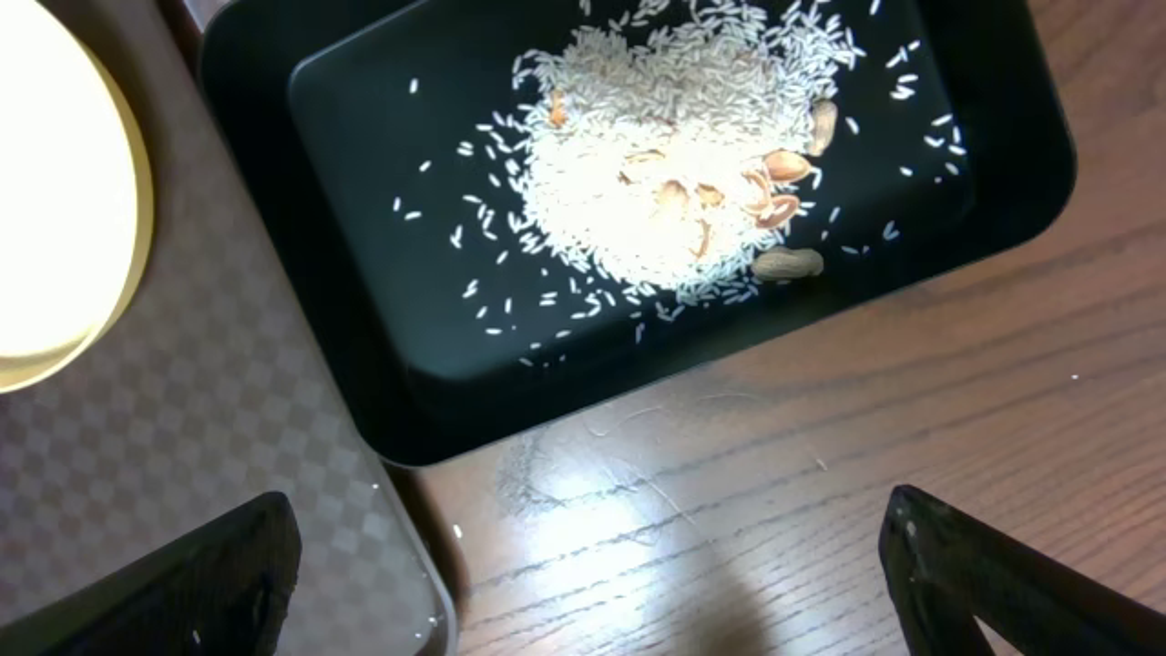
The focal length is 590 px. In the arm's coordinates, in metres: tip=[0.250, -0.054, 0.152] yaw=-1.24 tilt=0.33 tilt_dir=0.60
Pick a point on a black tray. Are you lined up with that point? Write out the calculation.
Black tray: pixel (439, 389)
Going straight down, the gripper lands at: (612, 372)
Offset right in the image ≈ -0.079 m
Offset up in the image ≈ -0.012 m
Image right, in the arm's axes = (cos(yaw), sin(yaw)) = (cos(-1.24), sin(-1.24)) = (0.325, -0.946)
Image up, in the arm's axes = (-sin(yaw), cos(yaw)) = (0.946, 0.325)
Move = offset right × image right + offset up × image up = -0.079 × (0.325, -0.946) + (-0.012) × (0.946, 0.325) = (-0.037, 0.071) m
New position = tip + move = (0.250, -0.054) + (-0.037, 0.071) = (0.213, 0.017) m
Length of the move = √((-0.037)² + 0.071²) = 0.080 m
Lined up (within 0.02 m)? 0.080 ≥ 0.02, so no
